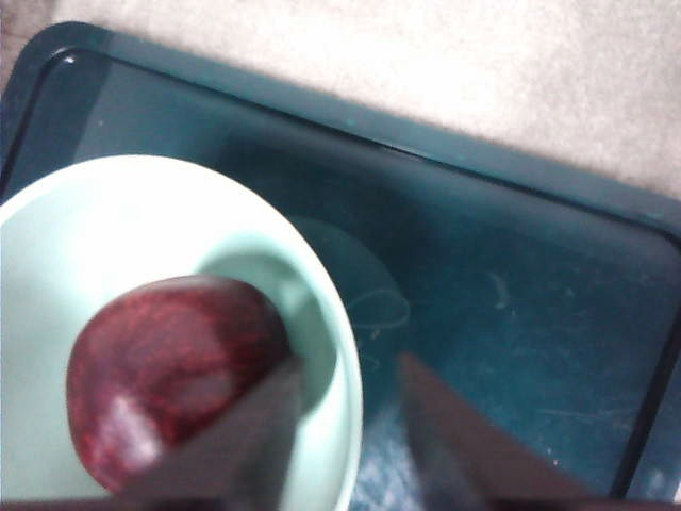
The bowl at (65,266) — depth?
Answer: 142 millimetres, roughly.
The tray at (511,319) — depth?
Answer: 151 millimetres, roughly.
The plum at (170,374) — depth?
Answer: 107 millimetres, roughly.
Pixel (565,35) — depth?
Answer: 156 millimetres, roughly.
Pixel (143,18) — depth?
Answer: 187 millimetres, roughly.
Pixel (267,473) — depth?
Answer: 92 millimetres, roughly.
